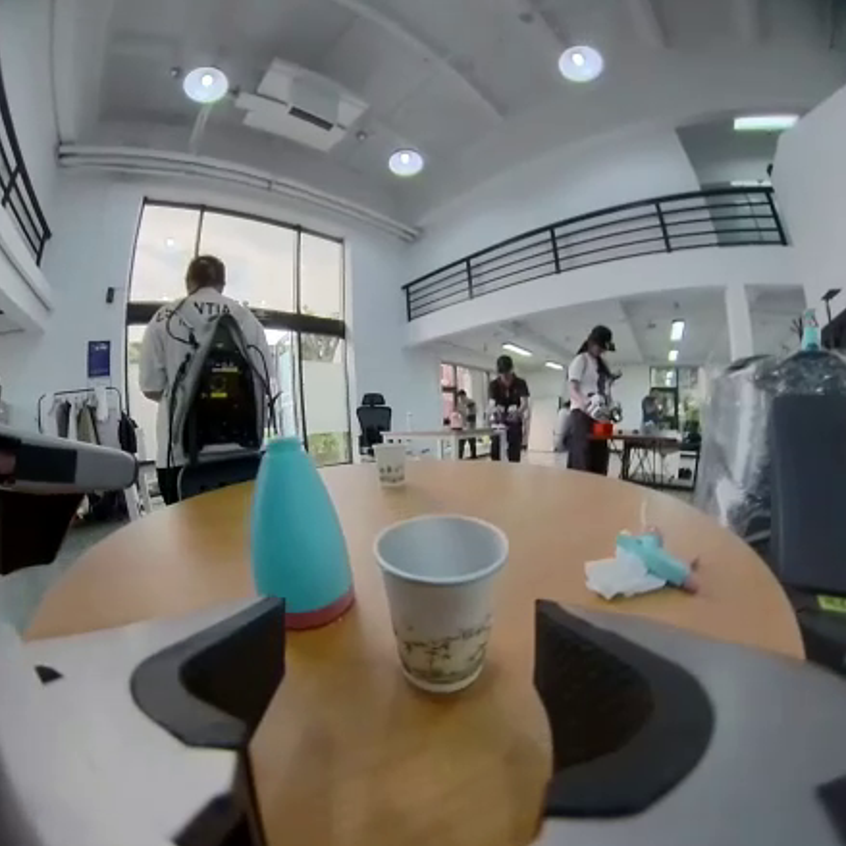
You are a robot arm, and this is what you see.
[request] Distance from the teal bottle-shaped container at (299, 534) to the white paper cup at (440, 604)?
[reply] Best guess: 0.117m.
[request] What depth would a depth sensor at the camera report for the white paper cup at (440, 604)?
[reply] About 0.120m from the camera.
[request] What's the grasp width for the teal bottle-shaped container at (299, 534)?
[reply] 0.067m
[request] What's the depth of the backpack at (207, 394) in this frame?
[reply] It's 0.823m away.
